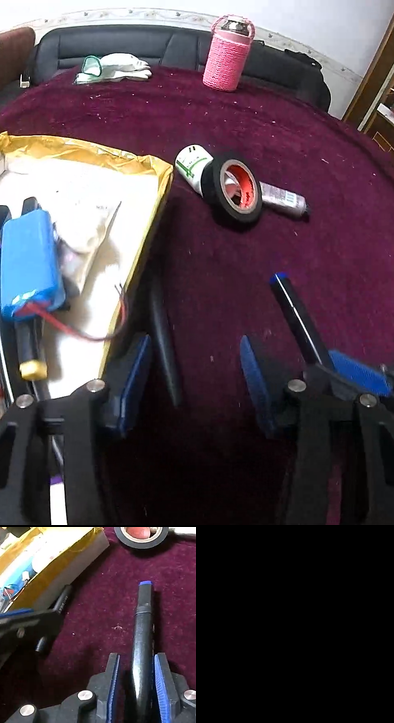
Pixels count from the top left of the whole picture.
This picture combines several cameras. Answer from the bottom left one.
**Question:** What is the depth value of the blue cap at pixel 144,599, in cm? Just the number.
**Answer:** 14.5

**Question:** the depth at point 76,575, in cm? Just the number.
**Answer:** 22.1

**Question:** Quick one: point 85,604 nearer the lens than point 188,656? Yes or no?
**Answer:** No.

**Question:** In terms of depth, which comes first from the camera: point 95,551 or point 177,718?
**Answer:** point 177,718

